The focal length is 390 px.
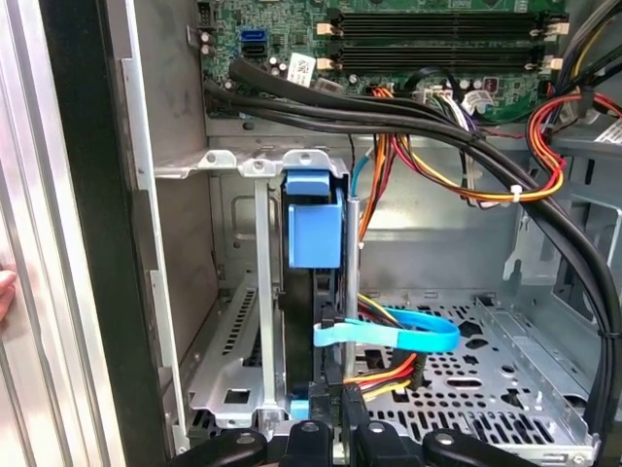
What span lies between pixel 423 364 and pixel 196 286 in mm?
155

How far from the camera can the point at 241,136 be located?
288mm

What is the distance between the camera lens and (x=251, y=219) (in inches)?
12.34

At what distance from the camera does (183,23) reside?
0.772 feet

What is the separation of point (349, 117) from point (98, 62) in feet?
0.41

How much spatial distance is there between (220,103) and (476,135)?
160 millimetres

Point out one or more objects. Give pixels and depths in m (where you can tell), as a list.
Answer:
- disk (298, 321): 0.172 m
- flat blue data cable (389, 340)

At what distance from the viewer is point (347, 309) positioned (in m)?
0.17

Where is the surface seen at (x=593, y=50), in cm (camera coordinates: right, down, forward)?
(19.2, -12.7, 25.9)

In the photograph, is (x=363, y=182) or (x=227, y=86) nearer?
(x=227, y=86)

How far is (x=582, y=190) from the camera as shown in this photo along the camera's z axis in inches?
9.35

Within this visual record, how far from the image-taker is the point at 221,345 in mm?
234

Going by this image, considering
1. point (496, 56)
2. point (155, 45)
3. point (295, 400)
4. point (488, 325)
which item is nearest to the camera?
point (295, 400)

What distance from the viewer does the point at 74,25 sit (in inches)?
4.68

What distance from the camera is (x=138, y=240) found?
144mm

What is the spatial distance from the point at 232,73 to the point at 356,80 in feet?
0.28

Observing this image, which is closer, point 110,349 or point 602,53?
point 110,349

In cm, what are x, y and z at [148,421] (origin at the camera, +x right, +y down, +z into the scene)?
(-7.0, 7.9, 16.4)
